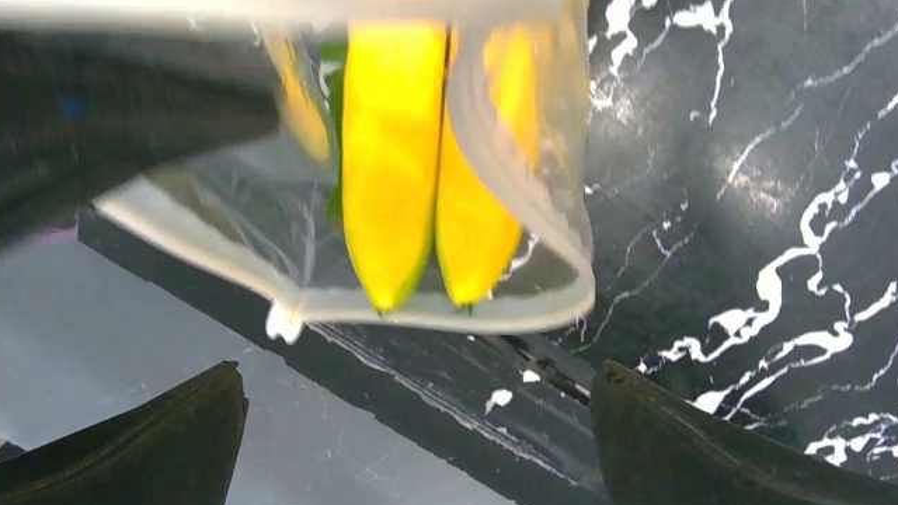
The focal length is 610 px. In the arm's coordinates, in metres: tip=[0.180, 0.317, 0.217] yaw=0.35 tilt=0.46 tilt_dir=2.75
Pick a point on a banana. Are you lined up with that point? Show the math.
Banana: pixel (390, 124)
Spot straight below the gripper: (474, 266)
Error right in the image ≈ -0.033 m
Error up in the image ≈ 0.038 m
Image right, in the arm's axes = (cos(yaw), sin(yaw)) = (cos(0.35), sin(0.35)) = (0.939, 0.343)
Image up, in the arm's axes = (-sin(yaw), cos(yaw)) = (-0.343, 0.939)
Move = error right × image right + error up × image up = -0.033 × (0.939, 0.343) + 0.038 × (-0.343, 0.939) = (-0.044, 0.024) m
Target = tip + move = (0.180, 0.317) + (-0.044, 0.024) = (0.136, 0.341) m
Length of the move = √((-0.044)² + 0.024²) = 0.050 m
Lined up (within 0.02 m)? 0.050 ≥ 0.02, so no
